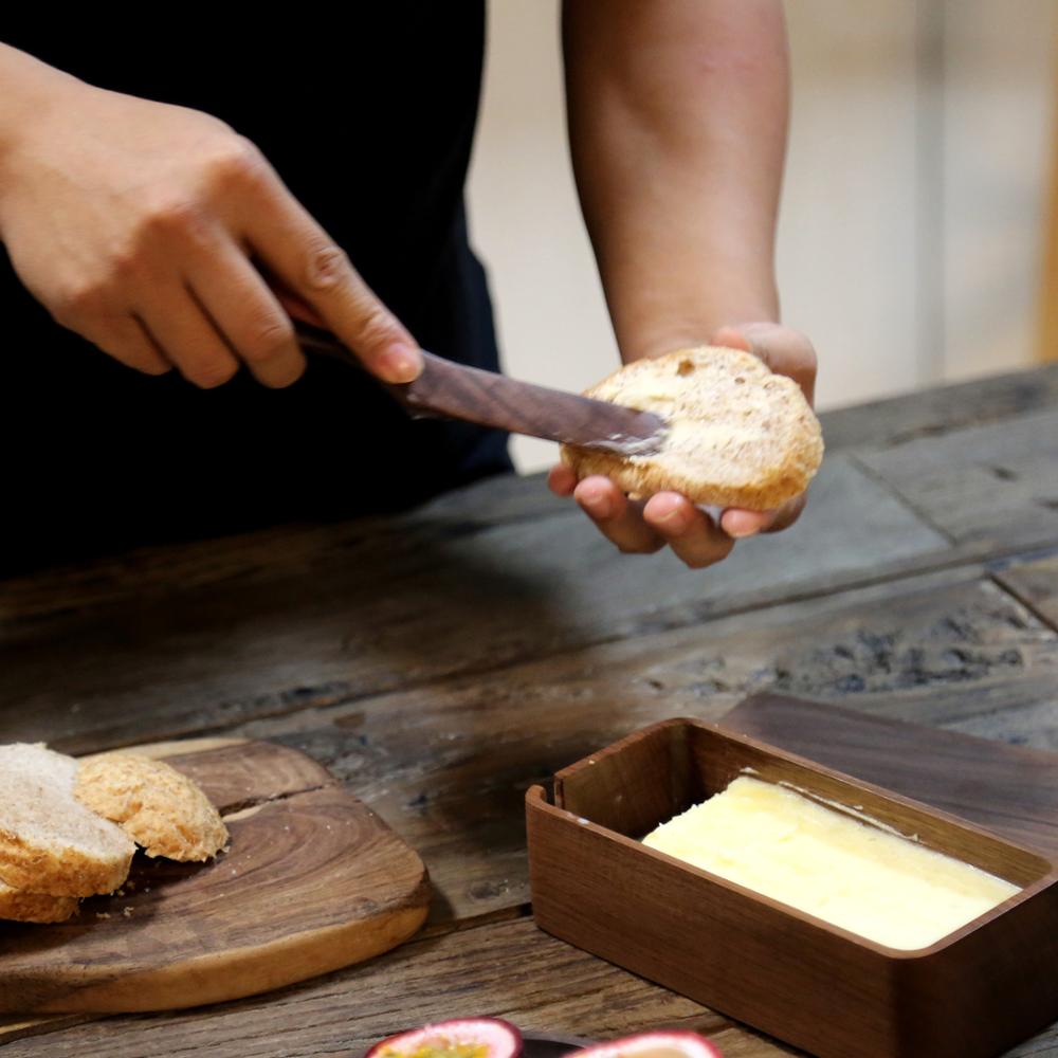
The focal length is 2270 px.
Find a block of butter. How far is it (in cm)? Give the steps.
Location: (831, 864)
Endpoints: (662, 823), (996, 906)
Span in pixels = sqrt((996 - 662)**2 + (906 - 823)**2) = 344 px
Actual span ~ 10.5 cm
Distance = focal length * actual span / span in pixels = 2270 * 10.5 / 344 = 69.3 cm
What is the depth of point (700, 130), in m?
0.956
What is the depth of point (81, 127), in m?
0.755
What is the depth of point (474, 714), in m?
0.868
